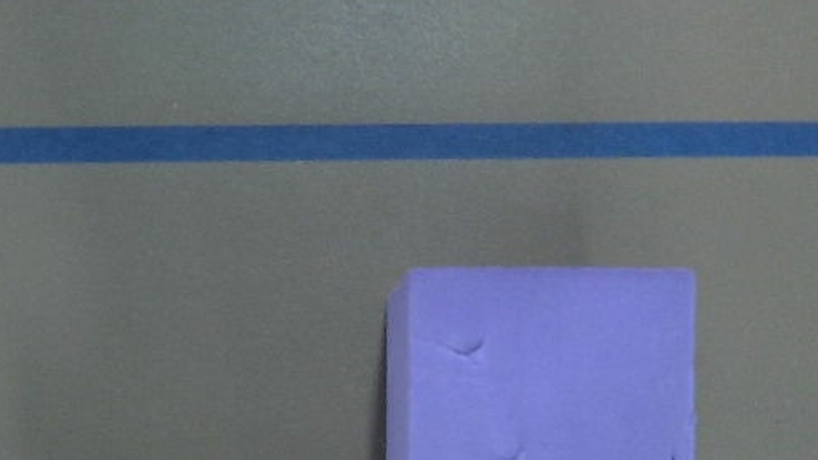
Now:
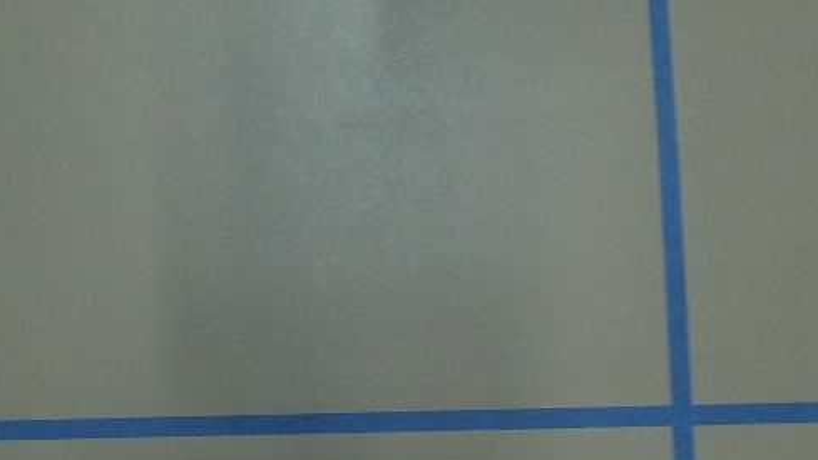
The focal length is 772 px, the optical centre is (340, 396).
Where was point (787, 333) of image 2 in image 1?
out of view
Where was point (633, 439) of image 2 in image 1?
out of view
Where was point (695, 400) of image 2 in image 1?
out of view
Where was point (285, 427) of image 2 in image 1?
[534, 146]
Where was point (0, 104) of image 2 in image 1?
out of view
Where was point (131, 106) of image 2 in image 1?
out of view
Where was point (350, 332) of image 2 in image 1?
out of view
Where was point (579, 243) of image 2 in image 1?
out of view
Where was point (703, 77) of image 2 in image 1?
out of view
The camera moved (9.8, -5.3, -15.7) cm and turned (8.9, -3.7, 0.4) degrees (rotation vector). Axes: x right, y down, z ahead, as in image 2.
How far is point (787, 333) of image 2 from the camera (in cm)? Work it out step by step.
Match in image 1: out of view, so can't triangulate
Depth by eye ~ 37.9 cm
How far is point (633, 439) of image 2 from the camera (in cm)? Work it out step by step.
Match in image 1: out of view, so can't triangulate
Depth by eye ~ 37.6 cm
